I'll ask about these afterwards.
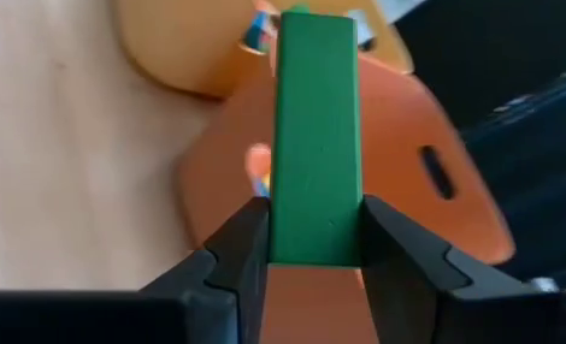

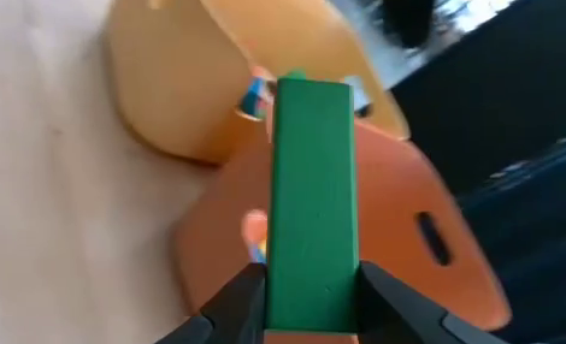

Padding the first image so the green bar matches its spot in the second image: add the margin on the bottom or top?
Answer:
top
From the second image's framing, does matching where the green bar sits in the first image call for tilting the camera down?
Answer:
yes
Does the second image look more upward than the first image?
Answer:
yes
